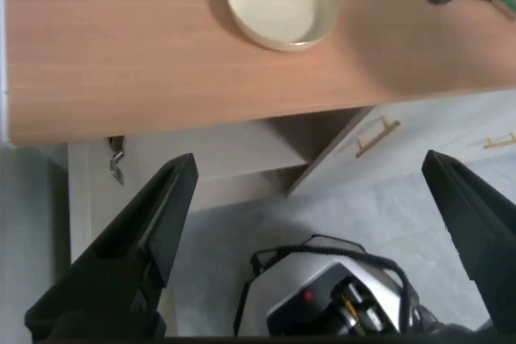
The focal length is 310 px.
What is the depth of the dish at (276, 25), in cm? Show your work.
Actual size ≈ 11.7 cm
Edge pixels: (238, 25), (333, 25)
Size in the image = 333 - 238 = 95 px
Distance from the camera = focal length × actual size / size in the image = 310 × 11.7 / 95 = 38.2 cm
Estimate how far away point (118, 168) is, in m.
0.441
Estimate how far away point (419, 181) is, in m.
1.366
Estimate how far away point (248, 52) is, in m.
0.379
